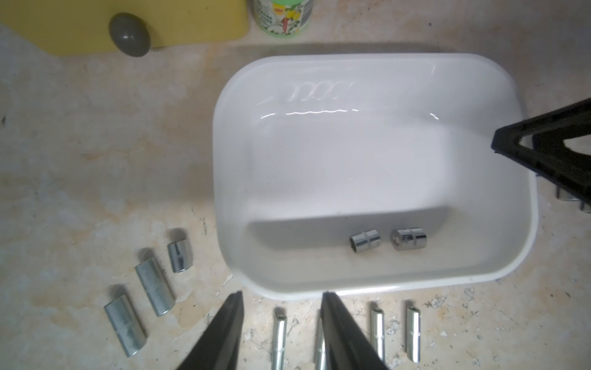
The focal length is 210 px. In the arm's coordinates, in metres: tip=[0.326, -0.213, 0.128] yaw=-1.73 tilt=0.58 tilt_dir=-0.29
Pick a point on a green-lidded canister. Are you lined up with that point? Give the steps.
Green-lidded canister: at (282, 17)
Going straight down, the gripper lands at: (279, 251)
Gap right in the picture ≈ 0.002 m
Gap up in the picture ≈ 0.205 m
Picture right, in the arm's axes = (cos(yaw), sin(yaw)) = (cos(-1.73), sin(-1.73)) = (-0.159, -0.987)
Picture up, in the arm's axes = (-sin(yaw), cos(yaw)) = (0.987, -0.159)
Move = gap right × picture right + gap up × picture up = 0.002 × (-0.159, -0.987) + 0.205 × (0.987, -0.159) = (0.202, -0.035) m
Target = tip + move = (0.326, -0.213) + (0.202, -0.035) = (0.528, -0.248) m
Distance to move = √(0.202² + (-0.035)²) = 0.205 m
Lined up (within 0.02 m)? 0.205 ≥ 0.02, so no
